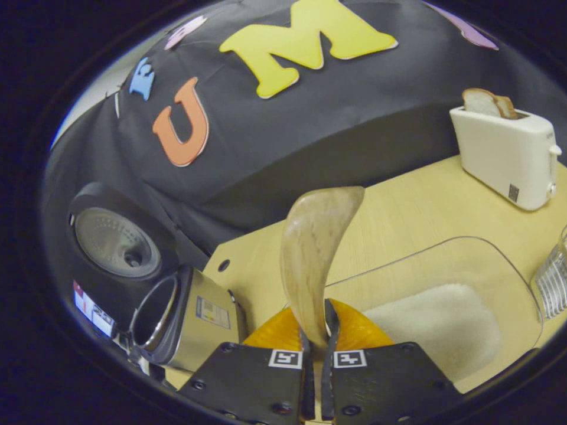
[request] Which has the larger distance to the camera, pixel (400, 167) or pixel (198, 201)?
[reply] pixel (198, 201)
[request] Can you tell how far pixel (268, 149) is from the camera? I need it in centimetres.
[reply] 46.6
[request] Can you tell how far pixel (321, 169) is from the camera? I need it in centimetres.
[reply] 46.5
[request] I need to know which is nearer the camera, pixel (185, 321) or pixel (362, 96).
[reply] pixel (185, 321)
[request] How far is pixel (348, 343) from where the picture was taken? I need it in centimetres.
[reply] 7.1
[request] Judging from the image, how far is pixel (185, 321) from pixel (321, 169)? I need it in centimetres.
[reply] 44.6
